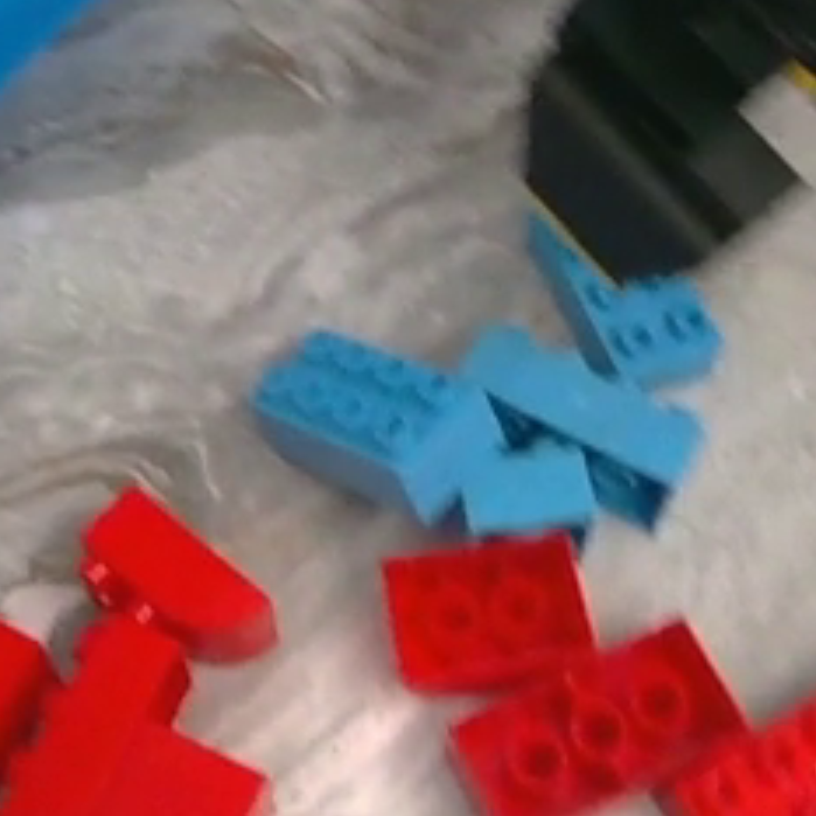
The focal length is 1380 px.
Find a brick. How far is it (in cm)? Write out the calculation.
Location: (600, 737)
Edge pixels: (469, 796), (716, 673)
Apparent size = √((716 - 469)² + (796 - 673)²) = 276 px
True size ≈ 6.7 cm
Depth = focal length × true size / apparent size = 1380 × 6.7 / 276 = 33.5 cm
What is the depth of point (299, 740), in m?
0.340
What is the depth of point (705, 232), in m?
0.296
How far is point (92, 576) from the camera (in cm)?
33.6
